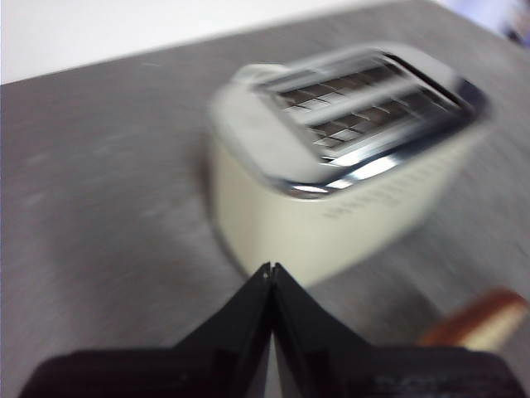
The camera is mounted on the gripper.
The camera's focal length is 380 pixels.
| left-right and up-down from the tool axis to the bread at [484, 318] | right 6.1 inches, down 4.3 inches |
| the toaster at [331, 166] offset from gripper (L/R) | right 1.7 inches |
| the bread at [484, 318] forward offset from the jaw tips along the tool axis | 4.9 inches |
